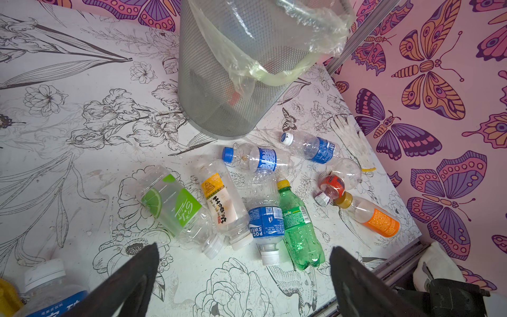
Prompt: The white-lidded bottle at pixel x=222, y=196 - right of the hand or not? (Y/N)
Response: N

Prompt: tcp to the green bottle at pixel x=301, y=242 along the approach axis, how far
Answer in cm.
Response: roughly 16.3 centimetres

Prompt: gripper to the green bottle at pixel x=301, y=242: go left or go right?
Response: right

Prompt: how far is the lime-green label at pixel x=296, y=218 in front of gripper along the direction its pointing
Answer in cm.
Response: roughly 19.3 centimetres

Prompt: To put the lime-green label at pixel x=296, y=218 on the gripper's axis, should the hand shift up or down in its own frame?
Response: down

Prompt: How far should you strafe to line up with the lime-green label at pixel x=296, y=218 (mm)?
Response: right by 100 millimetres

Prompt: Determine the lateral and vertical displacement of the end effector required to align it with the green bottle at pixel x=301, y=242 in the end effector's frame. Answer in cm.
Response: right by 10.6 centimetres / down by 19.6 centimetres

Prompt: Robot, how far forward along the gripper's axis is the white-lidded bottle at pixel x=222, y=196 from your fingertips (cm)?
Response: roughly 18.4 centimetres

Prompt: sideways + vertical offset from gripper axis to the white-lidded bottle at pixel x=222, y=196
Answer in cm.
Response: left by 3.9 centimetres / down by 11.2 centimetres

